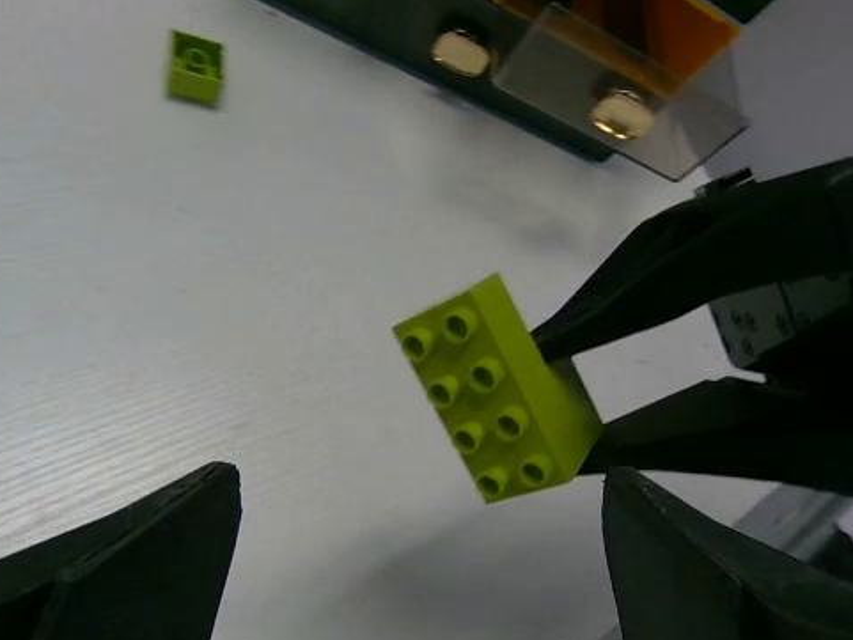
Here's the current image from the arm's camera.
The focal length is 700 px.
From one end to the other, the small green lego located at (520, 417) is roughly 2.5 in.
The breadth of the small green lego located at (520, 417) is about 1.4 in.
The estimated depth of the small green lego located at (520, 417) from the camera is 8.0 in.
